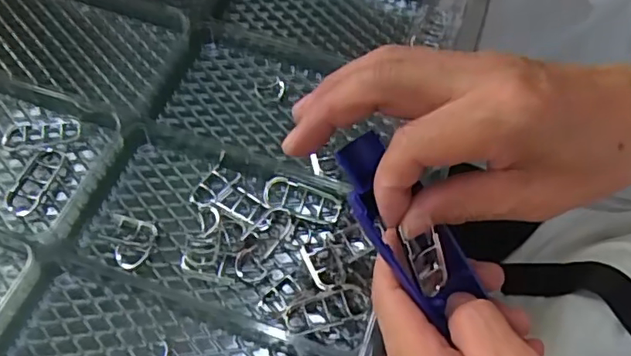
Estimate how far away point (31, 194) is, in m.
0.378
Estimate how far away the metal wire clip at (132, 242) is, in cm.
36.4
